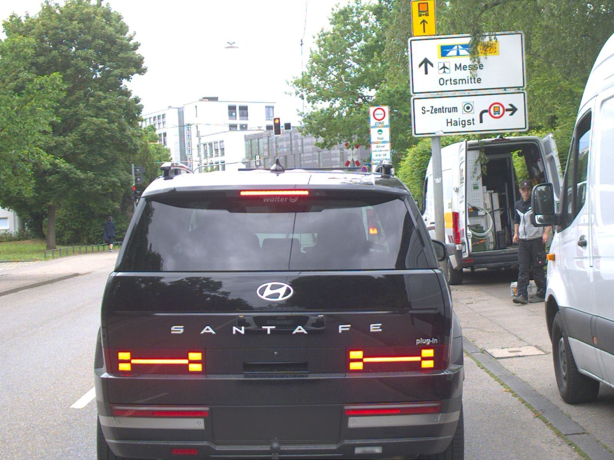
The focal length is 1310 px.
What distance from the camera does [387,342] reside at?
6.05 meters

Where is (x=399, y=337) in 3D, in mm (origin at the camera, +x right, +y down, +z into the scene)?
(423, 489, 6001)

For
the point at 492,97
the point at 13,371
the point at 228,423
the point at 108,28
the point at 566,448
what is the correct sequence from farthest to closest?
the point at 108,28 > the point at 492,97 > the point at 13,371 > the point at 566,448 > the point at 228,423

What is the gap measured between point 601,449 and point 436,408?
2.52m

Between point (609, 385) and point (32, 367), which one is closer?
point (609, 385)

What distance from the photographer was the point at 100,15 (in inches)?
2332

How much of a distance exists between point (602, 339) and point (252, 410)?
324cm

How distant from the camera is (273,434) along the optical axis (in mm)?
6123

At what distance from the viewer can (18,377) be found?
12278mm

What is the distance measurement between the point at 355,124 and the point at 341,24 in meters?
5.50

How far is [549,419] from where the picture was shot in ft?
30.6

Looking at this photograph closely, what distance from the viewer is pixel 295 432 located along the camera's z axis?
19.8 feet

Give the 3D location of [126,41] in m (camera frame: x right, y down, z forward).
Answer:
(-8.19, -8.52, 59.80)

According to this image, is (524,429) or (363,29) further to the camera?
(363,29)

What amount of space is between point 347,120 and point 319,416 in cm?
5560

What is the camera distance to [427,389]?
6027mm

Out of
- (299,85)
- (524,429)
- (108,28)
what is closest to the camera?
(524,429)

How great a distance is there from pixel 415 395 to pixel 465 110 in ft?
56.4

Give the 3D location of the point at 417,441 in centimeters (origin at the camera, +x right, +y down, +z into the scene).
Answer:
(51, 97, 607)

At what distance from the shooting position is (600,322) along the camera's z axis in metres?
8.35

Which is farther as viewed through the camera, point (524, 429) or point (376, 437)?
point (524, 429)

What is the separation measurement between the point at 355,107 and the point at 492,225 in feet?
128

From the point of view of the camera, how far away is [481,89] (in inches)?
897
